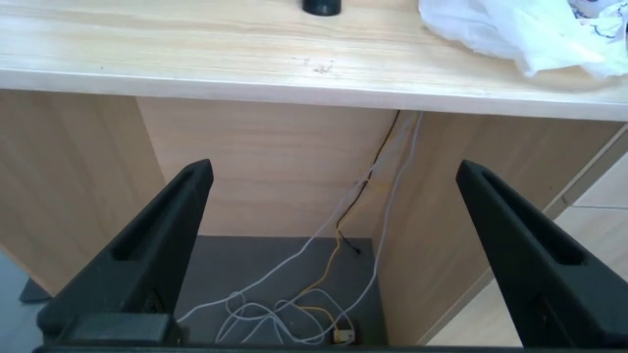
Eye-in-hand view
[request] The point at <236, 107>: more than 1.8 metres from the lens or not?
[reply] no
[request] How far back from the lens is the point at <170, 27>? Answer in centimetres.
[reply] 37.1 centimetres
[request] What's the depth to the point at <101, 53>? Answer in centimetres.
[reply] 33.7 centimetres
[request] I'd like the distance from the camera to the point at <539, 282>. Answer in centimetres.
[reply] 8.7 centimetres
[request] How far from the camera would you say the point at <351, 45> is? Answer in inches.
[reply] 14.1 inches
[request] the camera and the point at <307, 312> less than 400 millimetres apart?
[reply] no
